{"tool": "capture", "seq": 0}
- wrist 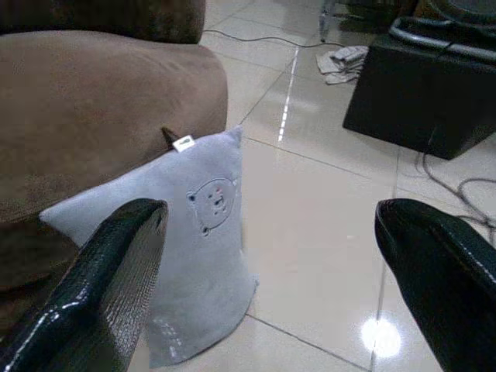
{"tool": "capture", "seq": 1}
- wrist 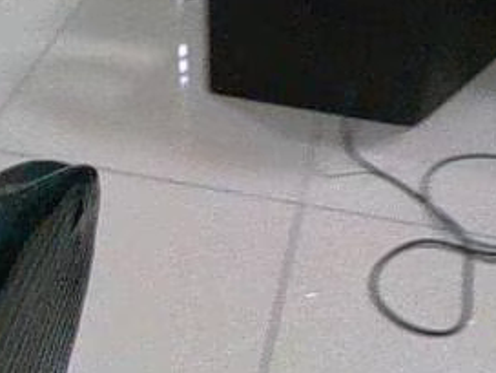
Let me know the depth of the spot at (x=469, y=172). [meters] 1.174 meters
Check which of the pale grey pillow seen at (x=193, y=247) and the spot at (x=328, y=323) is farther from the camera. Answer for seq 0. the spot at (x=328, y=323)
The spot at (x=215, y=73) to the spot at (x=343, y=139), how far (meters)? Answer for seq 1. 0.248 meters
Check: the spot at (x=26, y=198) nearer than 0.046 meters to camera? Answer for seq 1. no
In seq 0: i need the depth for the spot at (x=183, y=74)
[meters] 0.565 meters
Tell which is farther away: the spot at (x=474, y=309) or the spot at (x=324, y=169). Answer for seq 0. the spot at (x=324, y=169)
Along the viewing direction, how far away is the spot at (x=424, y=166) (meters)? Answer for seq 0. 1.011 meters
